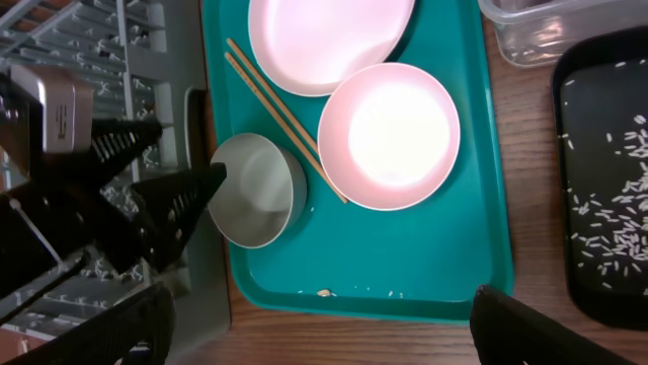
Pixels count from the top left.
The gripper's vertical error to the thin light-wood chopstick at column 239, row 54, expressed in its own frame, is 5 cm up.
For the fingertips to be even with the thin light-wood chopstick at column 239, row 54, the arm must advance 35 cm.
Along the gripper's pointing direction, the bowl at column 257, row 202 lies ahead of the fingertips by 27 cm.
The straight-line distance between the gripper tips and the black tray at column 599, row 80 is 27 cm.
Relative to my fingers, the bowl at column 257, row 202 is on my left.
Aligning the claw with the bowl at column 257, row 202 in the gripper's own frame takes 8 cm left and 12 cm down.
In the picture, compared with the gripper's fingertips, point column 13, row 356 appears lower.
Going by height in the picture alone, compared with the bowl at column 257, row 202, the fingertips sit lower.
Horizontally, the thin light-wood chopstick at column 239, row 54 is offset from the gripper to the left.
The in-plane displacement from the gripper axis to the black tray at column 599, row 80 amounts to 20 cm right and 4 cm up.
